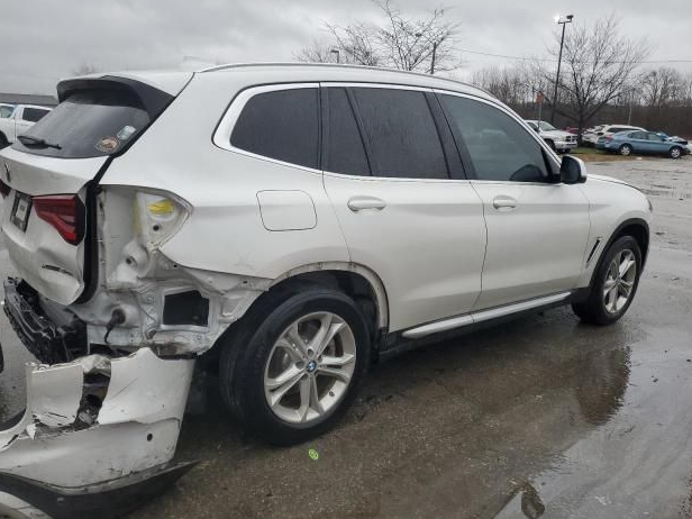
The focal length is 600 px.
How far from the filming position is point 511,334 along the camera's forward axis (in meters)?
4.77

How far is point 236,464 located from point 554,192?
108 inches

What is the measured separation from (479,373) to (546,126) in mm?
32729

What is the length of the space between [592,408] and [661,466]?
62 cm

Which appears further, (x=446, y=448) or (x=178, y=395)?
(x=446, y=448)

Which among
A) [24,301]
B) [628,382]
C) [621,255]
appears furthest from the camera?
[621,255]

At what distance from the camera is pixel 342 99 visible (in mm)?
3148

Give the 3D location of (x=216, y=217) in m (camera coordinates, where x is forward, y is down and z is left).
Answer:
(2.50, -0.18, 0.54)

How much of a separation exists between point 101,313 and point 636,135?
38.9m

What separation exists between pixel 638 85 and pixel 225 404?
50.4m

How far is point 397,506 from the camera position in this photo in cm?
262

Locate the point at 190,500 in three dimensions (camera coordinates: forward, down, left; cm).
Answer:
(260, 105, 68)

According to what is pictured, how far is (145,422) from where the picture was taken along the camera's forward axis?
235 cm

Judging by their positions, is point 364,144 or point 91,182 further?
point 364,144

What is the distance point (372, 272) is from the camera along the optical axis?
3086 mm

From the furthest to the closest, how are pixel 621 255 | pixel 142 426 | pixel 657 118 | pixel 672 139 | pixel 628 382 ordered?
1. pixel 657 118
2. pixel 672 139
3. pixel 621 255
4. pixel 628 382
5. pixel 142 426

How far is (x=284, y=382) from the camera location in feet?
9.39

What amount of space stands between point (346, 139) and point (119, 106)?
1.10 metres

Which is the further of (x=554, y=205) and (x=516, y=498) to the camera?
(x=554, y=205)

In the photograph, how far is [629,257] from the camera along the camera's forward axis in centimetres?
498

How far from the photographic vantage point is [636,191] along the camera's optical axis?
4994mm

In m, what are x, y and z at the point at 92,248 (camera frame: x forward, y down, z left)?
(2.46, -0.04, 1.04)

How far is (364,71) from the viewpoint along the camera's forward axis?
3350mm
